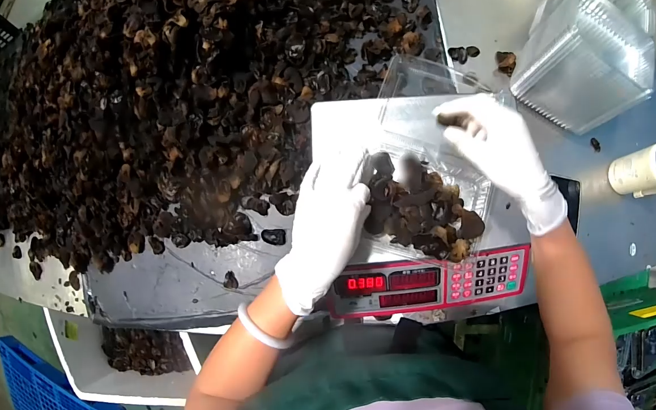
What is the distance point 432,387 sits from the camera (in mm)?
248

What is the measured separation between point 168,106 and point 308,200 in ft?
1.053

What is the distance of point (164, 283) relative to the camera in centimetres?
58.4

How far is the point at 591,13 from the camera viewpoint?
1.203ft

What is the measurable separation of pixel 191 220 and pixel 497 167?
18.74 inches

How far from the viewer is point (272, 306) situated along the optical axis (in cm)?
35.1

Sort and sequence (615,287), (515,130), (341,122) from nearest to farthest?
1. (515,130)
2. (341,122)
3. (615,287)

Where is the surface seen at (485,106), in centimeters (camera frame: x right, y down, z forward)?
(15.6, -9.9, 31.4)

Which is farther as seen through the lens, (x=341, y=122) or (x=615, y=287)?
(x=615, y=287)

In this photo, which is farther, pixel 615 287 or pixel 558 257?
pixel 615 287

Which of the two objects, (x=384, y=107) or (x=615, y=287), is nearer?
(x=384, y=107)

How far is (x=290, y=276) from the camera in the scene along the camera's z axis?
1.142ft

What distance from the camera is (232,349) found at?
34.6cm

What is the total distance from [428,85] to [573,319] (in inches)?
17.12

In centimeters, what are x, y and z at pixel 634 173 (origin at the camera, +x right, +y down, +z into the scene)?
(52.3, -4.0, 43.2)

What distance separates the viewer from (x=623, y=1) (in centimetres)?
36.1

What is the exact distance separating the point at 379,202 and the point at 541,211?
7.48 inches

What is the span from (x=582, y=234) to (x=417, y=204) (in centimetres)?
37.2

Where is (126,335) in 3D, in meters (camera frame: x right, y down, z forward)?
(-0.733, 0.463, 1.022)

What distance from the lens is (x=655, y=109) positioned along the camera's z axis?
0.516 metres

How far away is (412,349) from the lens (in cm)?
41.3

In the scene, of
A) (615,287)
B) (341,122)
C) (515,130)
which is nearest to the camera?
(515,130)

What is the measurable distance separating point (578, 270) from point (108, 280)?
77.6cm
